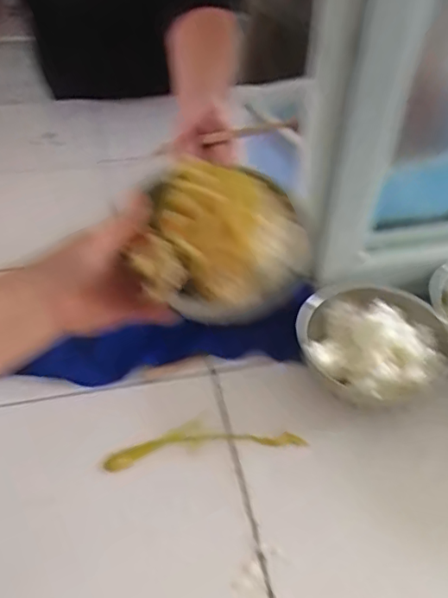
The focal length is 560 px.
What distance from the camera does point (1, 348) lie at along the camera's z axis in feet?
1.318

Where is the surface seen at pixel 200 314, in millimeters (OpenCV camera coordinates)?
(-18, 12, 426)

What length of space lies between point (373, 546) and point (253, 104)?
566 mm

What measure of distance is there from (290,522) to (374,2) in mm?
428

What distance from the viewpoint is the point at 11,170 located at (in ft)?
3.124

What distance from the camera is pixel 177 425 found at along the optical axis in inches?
21.75

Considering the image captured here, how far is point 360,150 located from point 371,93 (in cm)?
5.5

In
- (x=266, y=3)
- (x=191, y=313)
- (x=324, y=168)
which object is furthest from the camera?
(x=266, y=3)

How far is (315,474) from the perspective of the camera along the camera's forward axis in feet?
1.715

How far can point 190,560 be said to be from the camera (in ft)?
1.496

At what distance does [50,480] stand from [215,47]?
575mm

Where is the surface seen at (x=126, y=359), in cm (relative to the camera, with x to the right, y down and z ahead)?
(-10.7, 6.6, 61.2)

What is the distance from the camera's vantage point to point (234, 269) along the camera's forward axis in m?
0.425

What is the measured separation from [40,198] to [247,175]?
64.7cm

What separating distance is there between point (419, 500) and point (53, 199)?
81.0cm

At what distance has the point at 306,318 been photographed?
568 mm

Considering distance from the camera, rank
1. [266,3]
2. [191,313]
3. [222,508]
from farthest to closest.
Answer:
[266,3] > [222,508] > [191,313]

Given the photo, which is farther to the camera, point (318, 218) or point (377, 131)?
point (318, 218)

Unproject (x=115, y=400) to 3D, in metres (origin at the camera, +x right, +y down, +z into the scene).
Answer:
(-0.112, 0.105, 0.575)

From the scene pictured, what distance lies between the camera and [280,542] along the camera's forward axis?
0.476 meters

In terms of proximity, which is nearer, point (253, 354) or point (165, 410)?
point (165, 410)

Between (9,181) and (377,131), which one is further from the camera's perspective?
(9,181)

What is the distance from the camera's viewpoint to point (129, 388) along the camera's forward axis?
0.583 metres
